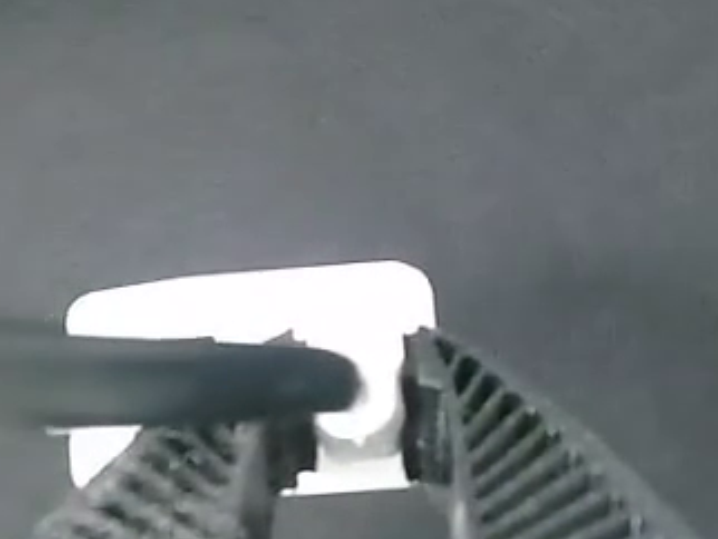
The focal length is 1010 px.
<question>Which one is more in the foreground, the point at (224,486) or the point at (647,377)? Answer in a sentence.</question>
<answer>In this photo, of the point at (224,486) and the point at (647,377), the one closer to the camera is the point at (224,486).</answer>
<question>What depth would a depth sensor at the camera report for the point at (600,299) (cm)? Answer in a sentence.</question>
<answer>The point at (600,299) is at a depth of 20.2cm.</answer>
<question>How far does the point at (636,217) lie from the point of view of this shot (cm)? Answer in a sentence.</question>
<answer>The point at (636,217) sits 20.7cm from the camera.</answer>
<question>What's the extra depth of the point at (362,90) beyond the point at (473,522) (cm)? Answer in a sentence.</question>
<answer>Along the optical axis, the point at (362,90) is offset behind the point at (473,522) by 13.3cm.</answer>
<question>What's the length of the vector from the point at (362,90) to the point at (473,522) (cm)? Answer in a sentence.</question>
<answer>In the real scene, the point at (362,90) and the point at (473,522) are separated by 14.9cm, point to point.</answer>
